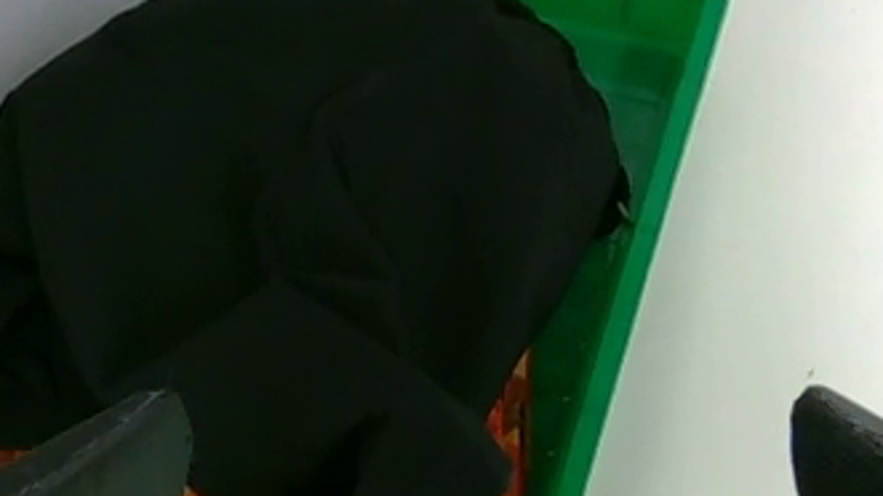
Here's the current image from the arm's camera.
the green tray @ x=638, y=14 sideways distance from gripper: 8 centimetres right
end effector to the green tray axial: 37 centimetres
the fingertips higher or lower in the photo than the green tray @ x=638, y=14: lower
